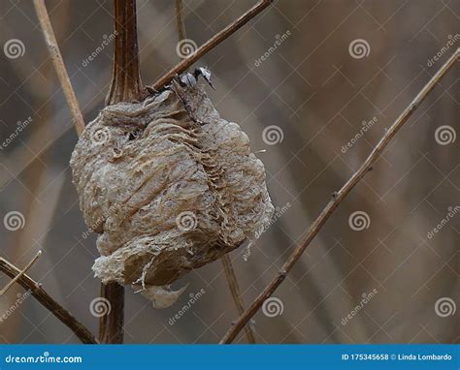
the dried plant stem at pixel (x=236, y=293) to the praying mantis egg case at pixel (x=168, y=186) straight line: 3.6 centimetres
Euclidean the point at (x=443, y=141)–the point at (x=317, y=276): 3.3 centimetres
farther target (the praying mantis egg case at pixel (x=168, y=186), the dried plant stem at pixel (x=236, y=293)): The dried plant stem
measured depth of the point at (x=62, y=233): 19.2 centimetres
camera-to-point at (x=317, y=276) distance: 20.6 centimetres
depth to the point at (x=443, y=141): 20.0 centimetres
